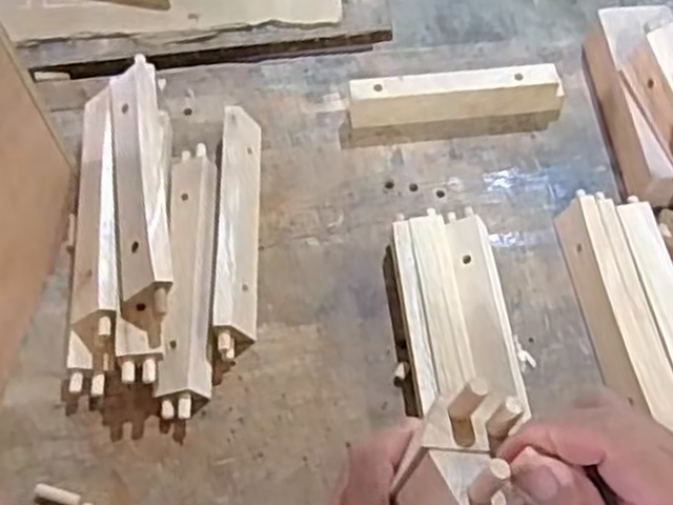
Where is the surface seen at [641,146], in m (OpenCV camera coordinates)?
(0.310, -0.107, 0.800)

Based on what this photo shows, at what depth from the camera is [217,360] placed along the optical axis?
74.5cm

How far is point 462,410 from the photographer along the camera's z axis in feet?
1.121

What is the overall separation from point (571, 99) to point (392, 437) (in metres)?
0.624

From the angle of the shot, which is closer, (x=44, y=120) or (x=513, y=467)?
(x=513, y=467)

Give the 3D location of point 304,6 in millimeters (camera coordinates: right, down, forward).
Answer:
(-38, -289, 949)

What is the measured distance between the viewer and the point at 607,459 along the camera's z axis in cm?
30.1

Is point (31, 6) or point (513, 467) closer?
point (513, 467)

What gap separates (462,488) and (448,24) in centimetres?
182.9

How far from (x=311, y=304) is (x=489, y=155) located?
259mm

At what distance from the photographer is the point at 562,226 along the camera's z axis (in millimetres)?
799

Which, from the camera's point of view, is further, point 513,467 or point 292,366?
point 292,366

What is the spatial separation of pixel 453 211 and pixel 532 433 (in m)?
0.513

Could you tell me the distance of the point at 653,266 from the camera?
743 mm

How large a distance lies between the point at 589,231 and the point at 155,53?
519mm

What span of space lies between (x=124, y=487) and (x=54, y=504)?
0.057 metres

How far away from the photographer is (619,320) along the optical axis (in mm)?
723

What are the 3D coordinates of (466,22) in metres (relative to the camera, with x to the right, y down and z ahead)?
(0.324, -0.573, 1.990)

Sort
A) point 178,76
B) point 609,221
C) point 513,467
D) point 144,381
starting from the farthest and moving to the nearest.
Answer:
point 178,76 → point 609,221 → point 144,381 → point 513,467

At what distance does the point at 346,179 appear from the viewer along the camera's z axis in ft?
2.785

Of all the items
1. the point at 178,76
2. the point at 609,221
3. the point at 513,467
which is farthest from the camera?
the point at 178,76

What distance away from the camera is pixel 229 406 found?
728 millimetres

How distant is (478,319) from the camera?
726 millimetres
